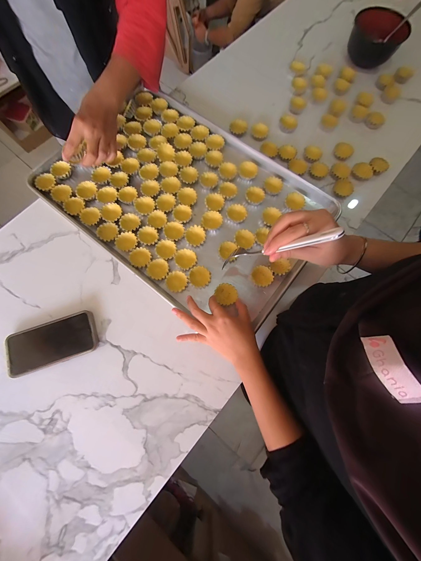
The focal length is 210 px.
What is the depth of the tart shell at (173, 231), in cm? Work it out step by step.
Opposite edges: (163, 231), (184, 231)
Actual size across the line of sight ≈ 4.7 cm
Apparent size = 184 - 163 = 21 px
Distance from the camera = focal length · actual size / apparent size = 210 · 4.7 / 21 = 47.0 cm
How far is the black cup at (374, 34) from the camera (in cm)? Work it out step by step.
Opposite edges: (349, 36), (409, 36)
Actual size across the line of sight ≈ 16.7 cm
Apparent size = 409 - 349 = 60 px
Distance from the camera = focal length · actual size / apparent size = 210 · 16.7 / 60 = 58.5 cm
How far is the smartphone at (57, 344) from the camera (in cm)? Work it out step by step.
Opposite edges: (6, 358), (96, 328)
Actual size across the line of sight ≈ 18.1 cm
Apparent size = √((96 - 6)² + (358 - 328)²) = 95 px
Distance from the camera = focal length · actual size / apparent size = 210 · 18.1 / 95 = 40.0 cm
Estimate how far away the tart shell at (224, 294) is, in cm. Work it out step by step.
Opposite edges: (213, 294), (238, 294)
Actual size across the line of sight ≈ 5.0 cm
Apparent size = 238 - 213 = 25 px
Distance from the camera = focal length · actual size / apparent size = 210 · 5.0 / 25 = 42.0 cm
